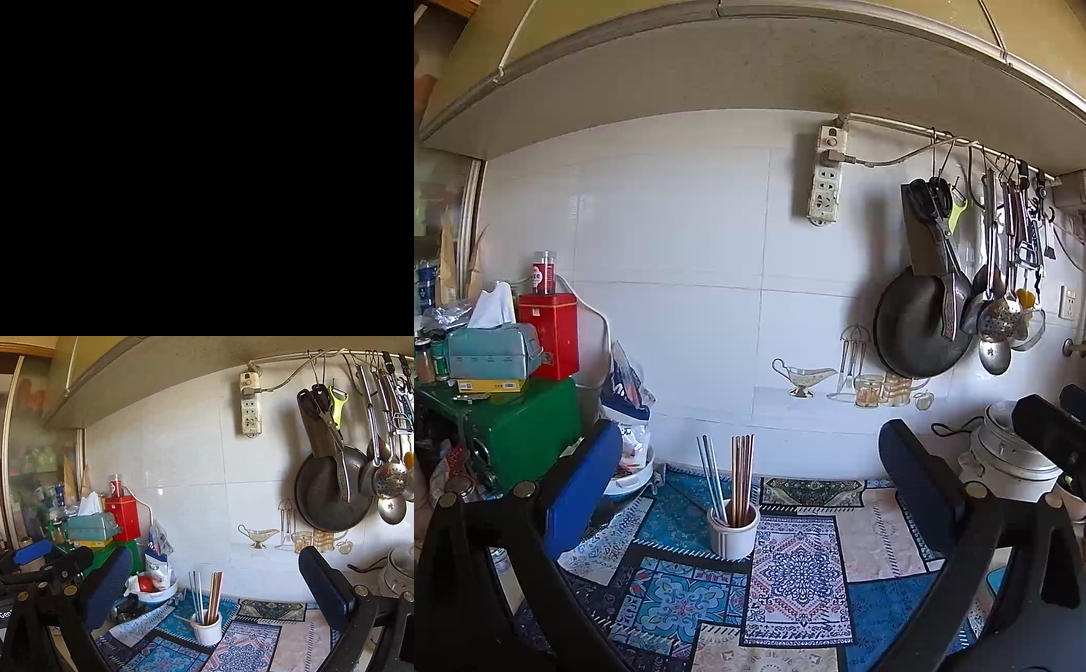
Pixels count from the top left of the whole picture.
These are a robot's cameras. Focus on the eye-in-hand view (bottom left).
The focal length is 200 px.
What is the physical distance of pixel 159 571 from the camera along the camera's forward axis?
689mm

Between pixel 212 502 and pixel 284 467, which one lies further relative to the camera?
pixel 212 502

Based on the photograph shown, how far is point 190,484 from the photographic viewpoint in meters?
0.703

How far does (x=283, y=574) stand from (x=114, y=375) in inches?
33.98

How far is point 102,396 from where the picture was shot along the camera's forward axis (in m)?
0.629

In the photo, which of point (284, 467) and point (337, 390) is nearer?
point (337, 390)

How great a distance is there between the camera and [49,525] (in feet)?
2.539

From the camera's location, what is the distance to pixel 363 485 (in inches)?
15.01

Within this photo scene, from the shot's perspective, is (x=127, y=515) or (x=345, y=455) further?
(x=127, y=515)

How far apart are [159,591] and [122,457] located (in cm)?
61.2

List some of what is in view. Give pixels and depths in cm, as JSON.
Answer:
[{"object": "patterned mat", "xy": [246, 659], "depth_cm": 42.8}, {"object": "dark pan", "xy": [329, 495], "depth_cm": 42.9}, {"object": "white ceramic holder", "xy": [208, 630], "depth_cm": 48.7}]

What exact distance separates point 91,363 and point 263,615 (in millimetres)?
1031

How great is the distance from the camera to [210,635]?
49.5cm

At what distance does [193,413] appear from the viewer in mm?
648

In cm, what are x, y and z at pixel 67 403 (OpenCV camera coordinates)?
(-58.9, -40.4, 59.9)

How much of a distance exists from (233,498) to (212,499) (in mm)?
78

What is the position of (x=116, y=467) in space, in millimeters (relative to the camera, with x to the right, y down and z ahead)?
(-443, -175, 889)

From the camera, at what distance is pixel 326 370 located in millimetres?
411
